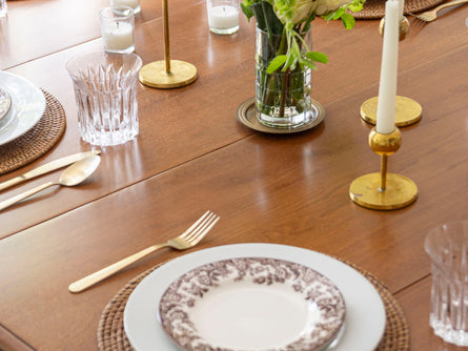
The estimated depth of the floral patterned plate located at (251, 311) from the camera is 1.57 metres.
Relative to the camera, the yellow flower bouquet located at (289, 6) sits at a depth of 1.76 metres.
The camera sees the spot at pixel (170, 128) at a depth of 1.97 metres.
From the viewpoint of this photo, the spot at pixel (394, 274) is 1.65 metres away.
